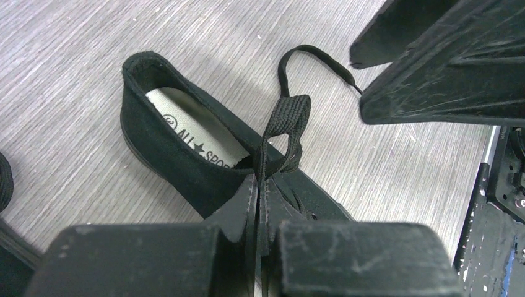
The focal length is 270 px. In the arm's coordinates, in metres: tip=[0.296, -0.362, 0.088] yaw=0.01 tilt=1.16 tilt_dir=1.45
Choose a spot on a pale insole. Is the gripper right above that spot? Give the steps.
Pale insole: pixel (197, 127)
Going straight down, the gripper lands at: (232, 194)
Error right in the image ≈ -0.032 m
Error up in the image ≈ 0.045 m
Image right, in the arm's axes = (cos(yaw), sin(yaw)) = (cos(0.01), sin(0.01)) = (1.000, 0.010)
Image up, in the arm's axes = (-sin(yaw), cos(yaw)) = (-0.010, 1.000)
Move = error right · image right + error up · image up = -0.032 · (1.000, 0.010) + 0.045 · (-0.010, 1.000) = (-0.032, 0.045) m
Target = tip + move = (0.296, -0.362) + (-0.032, 0.045) = (0.264, -0.317) m
Distance to move = √((-0.032)² + 0.045²) = 0.055 m
Lined up (within 0.02 m)? 0.055 ≥ 0.02, so no
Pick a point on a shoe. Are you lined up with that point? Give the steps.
Shoe: pixel (161, 127)
Going straight down, the gripper lands at: (232, 194)
Error right in the image ≈ -0.054 m
Error up in the image ≈ 0.030 m
Image right, in the arm's axes = (cos(yaw), sin(yaw)) = (cos(0.01), sin(0.01)) = (1.000, 0.010)
Image up, in the arm's axes = (-sin(yaw), cos(yaw)) = (-0.010, 1.000)
Move = error right · image right + error up · image up = -0.054 · (1.000, 0.010) + 0.030 · (-0.010, 1.000) = (-0.054, 0.029) m
Target = tip + move = (0.296, -0.362) + (-0.054, 0.029) = (0.242, -0.333) m
Distance to move = √((-0.054)² + 0.029²) = 0.061 m
Lined up (within 0.02 m)? 0.061 ≥ 0.02, so no
